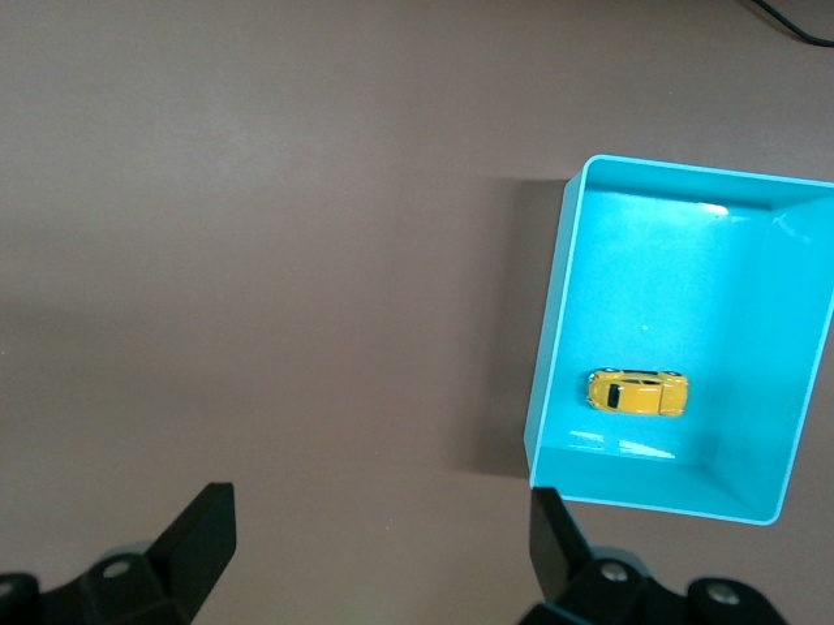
Width-wise, the yellow beetle car at <632, 391> comes in at 4.7 cm.
In the real world, the longest dimension of the yellow beetle car at <632, 391> is about 10.1 cm.
The yellow beetle car at <632, 391> is at a depth of 52.7 cm.
